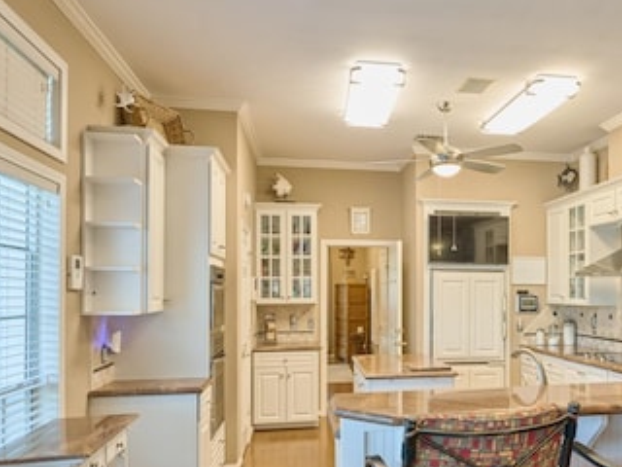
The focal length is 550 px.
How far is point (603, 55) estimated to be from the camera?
3.36 metres

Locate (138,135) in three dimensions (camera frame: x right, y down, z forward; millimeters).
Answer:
(-992, -572, 3658)

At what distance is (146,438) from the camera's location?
3.53m

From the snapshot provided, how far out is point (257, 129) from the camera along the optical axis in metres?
5.52

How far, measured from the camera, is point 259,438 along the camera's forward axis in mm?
5621

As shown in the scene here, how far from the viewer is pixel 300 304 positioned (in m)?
6.43

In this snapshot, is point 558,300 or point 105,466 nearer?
point 105,466

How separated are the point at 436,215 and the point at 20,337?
3.93 metres

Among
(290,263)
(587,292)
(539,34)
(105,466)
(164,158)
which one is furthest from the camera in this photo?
(290,263)

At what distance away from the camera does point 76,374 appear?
3.36 m

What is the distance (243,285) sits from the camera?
16.8 ft

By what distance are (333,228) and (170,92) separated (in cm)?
261

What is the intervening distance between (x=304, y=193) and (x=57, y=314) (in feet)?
12.6

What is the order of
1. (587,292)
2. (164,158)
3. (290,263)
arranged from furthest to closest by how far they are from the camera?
(290,263)
(587,292)
(164,158)

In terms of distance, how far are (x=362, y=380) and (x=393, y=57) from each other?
220 centimetres

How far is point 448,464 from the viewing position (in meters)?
1.45

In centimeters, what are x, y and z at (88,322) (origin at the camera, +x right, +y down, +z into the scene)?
(-131, 56, 360)

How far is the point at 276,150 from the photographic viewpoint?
633 centimetres

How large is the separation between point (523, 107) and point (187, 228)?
264 centimetres

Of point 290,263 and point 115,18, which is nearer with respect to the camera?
point 115,18

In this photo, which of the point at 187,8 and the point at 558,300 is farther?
the point at 558,300

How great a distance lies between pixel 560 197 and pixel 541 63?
258 centimetres

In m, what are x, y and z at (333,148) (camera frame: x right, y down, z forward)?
(0.29, -0.89, 6.07)
